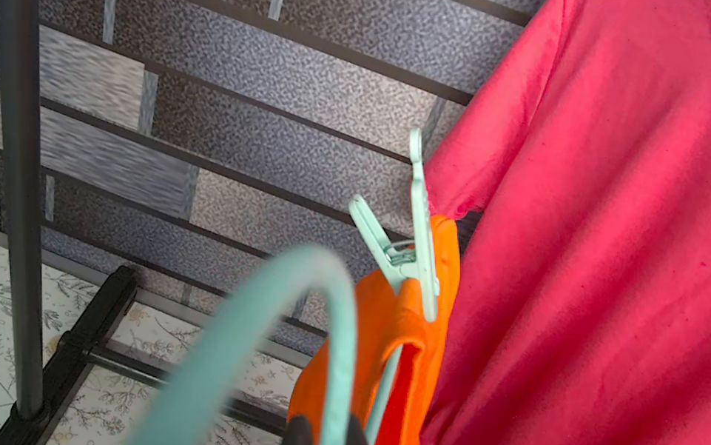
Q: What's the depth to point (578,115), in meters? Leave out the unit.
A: 0.381
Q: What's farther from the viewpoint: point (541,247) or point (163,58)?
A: point (163,58)
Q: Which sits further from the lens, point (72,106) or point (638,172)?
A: point (72,106)
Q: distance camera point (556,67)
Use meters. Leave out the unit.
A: 0.386
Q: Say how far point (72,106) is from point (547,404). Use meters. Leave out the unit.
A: 0.563
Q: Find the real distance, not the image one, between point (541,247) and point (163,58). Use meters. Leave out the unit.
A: 0.408
